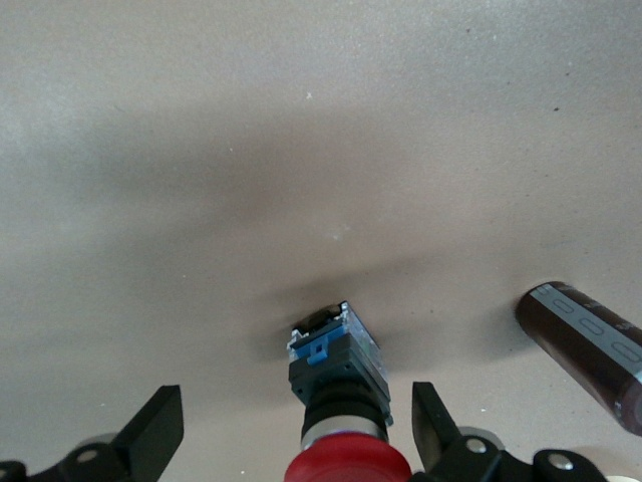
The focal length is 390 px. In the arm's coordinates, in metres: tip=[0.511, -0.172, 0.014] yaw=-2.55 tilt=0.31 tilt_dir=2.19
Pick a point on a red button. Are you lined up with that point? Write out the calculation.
Red button: pixel (341, 387)
Spot straight below the gripper: (301, 357)
Gap right in the image ≈ 0.016 m
Gap up in the image ≈ 0.022 m (as if seen from straight overhead; perspective puts the point's pixel below the landing spot)
Image right, in the arm's axes = (cos(yaw), sin(yaw)) = (cos(-2.55), sin(-2.55)) = (-0.830, -0.558)
Image up, in the arm's axes = (-sin(yaw), cos(yaw)) = (0.558, -0.830)
Move = gap right × image right + gap up × image up = 0.016 × (-0.830, -0.558) + 0.022 × (0.558, -0.830) = (-0.001, -0.027) m
New position = tip + move = (0.511, -0.172) + (-0.001, -0.027) = (0.510, -0.199) m
Distance to move = √((-0.001)² + (-0.027)²) = 0.027 m
Lined up (within 0.02 m)? 0.027 ≥ 0.02, so no
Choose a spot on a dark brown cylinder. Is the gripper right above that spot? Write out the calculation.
Dark brown cylinder: pixel (588, 339)
Spot straight below the gripper: (301, 357)
Gap right in the image ≈ 0.106 m
Gap up in the image ≈ 0.035 m
Image right, in the arm's axes = (cos(yaw), sin(yaw)) = (cos(-2.55), sin(-2.55)) = (-0.830, -0.558)
Image up, in the arm's axes = (-sin(yaw), cos(yaw)) = (0.558, -0.830)
Move = gap right × image right + gap up × image up = 0.106 × (-0.830, -0.558) + 0.035 × (0.558, -0.830) = (-0.068, -0.088) m
New position = tip + move = (0.511, -0.172) + (-0.068, -0.088) = (0.443, -0.260) m
Distance to move = √((-0.068)² + (-0.088)²) = 0.111 m
Lined up (within 0.02 m)? 0.111 ≥ 0.02, so no
